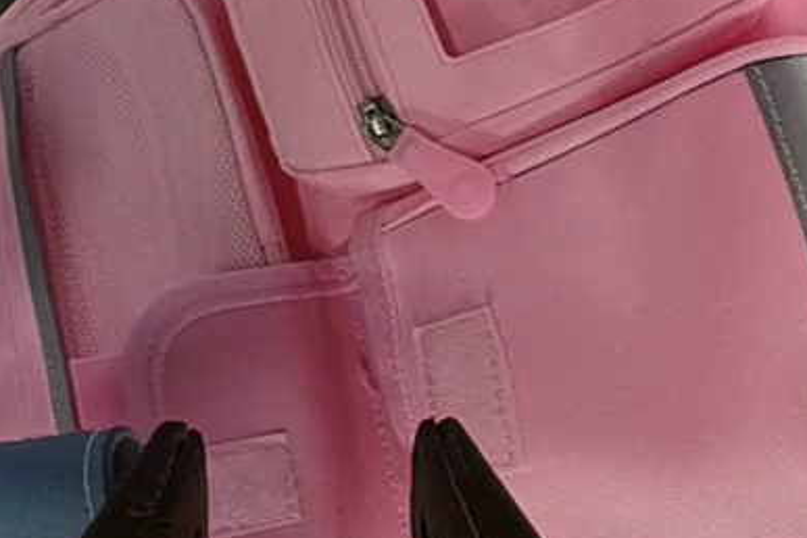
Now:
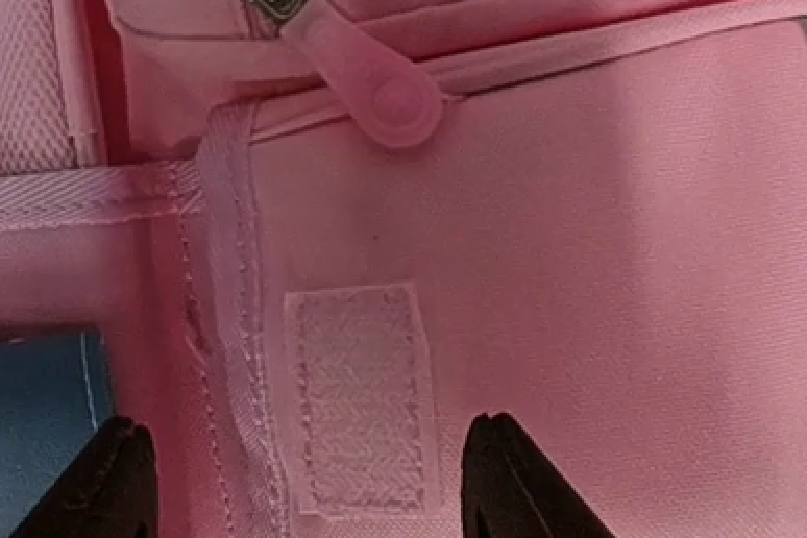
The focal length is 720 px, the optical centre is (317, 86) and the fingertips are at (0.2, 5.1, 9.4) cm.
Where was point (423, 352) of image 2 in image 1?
[501, 353]
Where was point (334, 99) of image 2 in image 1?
[430, 195]
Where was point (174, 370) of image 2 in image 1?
[354, 402]
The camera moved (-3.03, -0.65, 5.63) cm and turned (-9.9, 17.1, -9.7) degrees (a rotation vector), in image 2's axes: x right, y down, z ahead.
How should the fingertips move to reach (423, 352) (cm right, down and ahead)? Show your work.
In image 1: (501, 353)
Lens distortion: large, but it mostly cancels out here
Without the rotation = (501, 353) rotated by (9.9, -17.1, 9.7) degrees = (245, 222)
Parallax in x = 245 − 423 = -178 px
Pixels from centre = 245 − 317 = -72 px
Depth = (focal length × move right − pixels from centre × move ahead) / parallax = (720 × (-3.03) − (-72) × 5.63) / (-178) = (-2181.6 − (-405.36)) / (-178) = -1776.24 / (-178) = 10.0 cm
Right of the camera ≈ 1.6 cm
Down from the camera ≈ 3.9 cm
Offset = (right, down, depth) − fingertips = (1.6, 3.9, 10.0) − (0.2, 5.1, 9.4) = (1.4, -1.2, 0.6) cm
Is that point where the fingertips would close? maybe
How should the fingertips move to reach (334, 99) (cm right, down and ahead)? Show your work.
In image 1: (430, 195)
Lens distortion: small
Without the rotation = (430, 195) rotated by (9.9, -17.1, 9.7) degrees = (205, 68)
Parallax in x = 205 − 334 = -129 px
Pixels from centre = 205 − 317 = -112 px
Depth = (focal length × move right − pixels from centre × move ahead) / parallax = (720 × (-3.03) − (-112) × 5.63) / (-129) = (-2181.6 − (-630.56)) / (-129) = -1551.04 / (-129) = 12.0 cm
Right of the camera = (x − centre x) × depth / focal length = (334 − 317) × 12.0 / 720 = 0.3 cm
Down from the camera = (y − centre y) × depth / focal length = (99 − 86) × 12.0 / 720 = 0.2 cm
Offset = (right, down, depth) − fingertips = (0.3, 0.2, 12.0) − (0.2, 5.1, 9.4) = (0.1, -4.9, 2.6) cm
Is that point where the fingertips would close? no
